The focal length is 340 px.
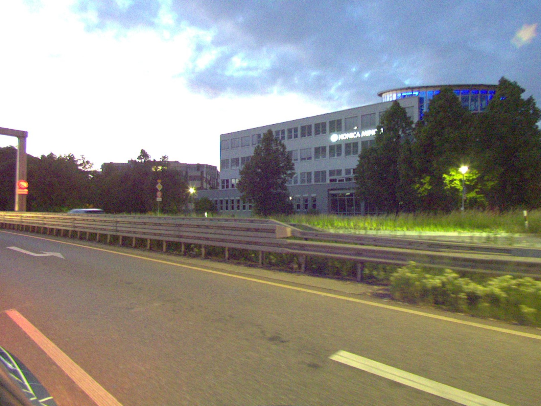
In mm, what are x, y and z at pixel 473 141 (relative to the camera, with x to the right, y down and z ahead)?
(16521, -4825, 26745)

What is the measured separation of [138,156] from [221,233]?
61.0m

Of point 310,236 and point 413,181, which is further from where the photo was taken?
point 413,181

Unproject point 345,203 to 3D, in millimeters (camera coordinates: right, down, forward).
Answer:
(11055, 136, 49009)

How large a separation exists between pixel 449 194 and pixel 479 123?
864 centimetres

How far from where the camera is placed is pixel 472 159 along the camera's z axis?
24360mm

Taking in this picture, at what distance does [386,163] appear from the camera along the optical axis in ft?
106

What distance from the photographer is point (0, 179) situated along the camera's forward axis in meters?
58.7

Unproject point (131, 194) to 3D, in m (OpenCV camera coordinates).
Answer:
(-25.23, -1.49, 62.49)

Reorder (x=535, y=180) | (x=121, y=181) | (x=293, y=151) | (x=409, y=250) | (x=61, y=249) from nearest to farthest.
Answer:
(x=409, y=250) → (x=61, y=249) → (x=535, y=180) → (x=293, y=151) → (x=121, y=181)

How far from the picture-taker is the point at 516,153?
2552 cm

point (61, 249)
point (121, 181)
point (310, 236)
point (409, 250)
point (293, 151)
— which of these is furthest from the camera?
point (121, 181)

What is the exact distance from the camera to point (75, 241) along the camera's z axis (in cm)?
1554

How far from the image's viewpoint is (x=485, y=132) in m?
28.0

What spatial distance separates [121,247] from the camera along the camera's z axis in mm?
12797

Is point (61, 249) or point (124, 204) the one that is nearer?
point (61, 249)

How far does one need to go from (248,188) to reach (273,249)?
3148 centimetres

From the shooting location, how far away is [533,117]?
26978mm

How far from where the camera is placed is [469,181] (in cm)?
2478

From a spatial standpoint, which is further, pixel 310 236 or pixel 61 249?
pixel 61 249

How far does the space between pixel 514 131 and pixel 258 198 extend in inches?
975

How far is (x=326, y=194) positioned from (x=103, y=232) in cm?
3444

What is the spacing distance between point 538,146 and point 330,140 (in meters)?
28.8
